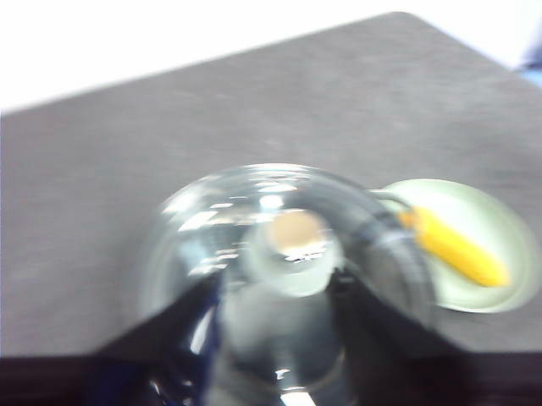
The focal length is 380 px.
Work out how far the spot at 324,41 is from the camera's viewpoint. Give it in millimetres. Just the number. 828
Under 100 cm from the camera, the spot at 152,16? Yes.
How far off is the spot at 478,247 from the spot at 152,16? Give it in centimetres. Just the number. 62.6
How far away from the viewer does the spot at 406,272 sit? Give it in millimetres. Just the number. 321
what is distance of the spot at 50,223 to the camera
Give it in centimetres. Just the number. 51.2
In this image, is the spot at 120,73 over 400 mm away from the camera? Yes.
